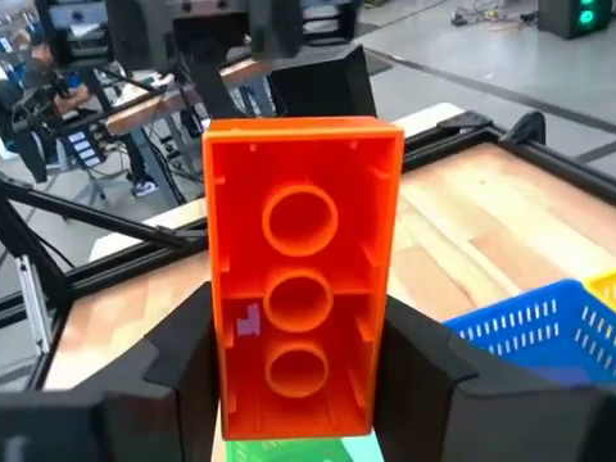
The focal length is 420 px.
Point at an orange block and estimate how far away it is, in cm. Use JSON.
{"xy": [300, 172], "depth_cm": 7.4}
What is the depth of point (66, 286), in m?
0.673
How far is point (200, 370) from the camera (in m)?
0.072
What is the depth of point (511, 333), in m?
0.341
